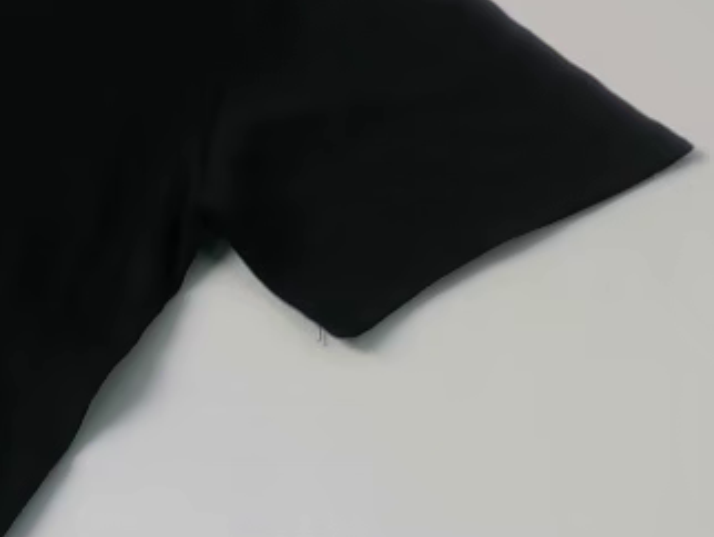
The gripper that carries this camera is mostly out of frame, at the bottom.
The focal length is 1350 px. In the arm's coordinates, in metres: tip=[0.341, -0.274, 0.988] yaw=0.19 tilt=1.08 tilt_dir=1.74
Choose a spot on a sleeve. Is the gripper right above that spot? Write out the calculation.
Sleeve: at (453, 149)
Where the gripper would land: below the image
Offset right in the image: about 0.097 m
Offset up in the image: about 0.267 m
Image right, in the arm's axes = (cos(yaw), sin(yaw)) = (cos(0.19), sin(0.19)) = (0.982, 0.189)
Image up, in the arm's axes = (-sin(yaw), cos(yaw)) = (-0.189, 0.982)
Move = offset right * image right + offset up * image up = 0.097 * (0.982, 0.189) + 0.267 * (-0.189, 0.982) = (0.045, 0.281) m
Goal = tip + move = (0.341, -0.274) + (0.045, 0.281) = (0.386, 0.007) m
Distance to move = sqrt(0.045^2 + 0.281^2) = 0.285 m
Lined up (within 0.02 m)? 0.285 >= 0.02, so no
